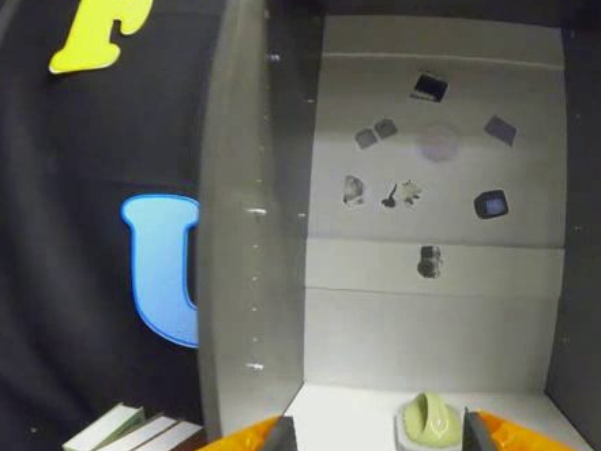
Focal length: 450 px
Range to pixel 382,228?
57.4 cm
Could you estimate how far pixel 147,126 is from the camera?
73.7 cm
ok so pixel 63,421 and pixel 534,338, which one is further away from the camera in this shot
Pixel 63,421
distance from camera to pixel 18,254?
75.6 cm
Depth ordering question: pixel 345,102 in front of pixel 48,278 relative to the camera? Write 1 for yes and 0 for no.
1
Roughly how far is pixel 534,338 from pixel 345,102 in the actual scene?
45.1 cm
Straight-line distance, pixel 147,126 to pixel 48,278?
37.7 cm
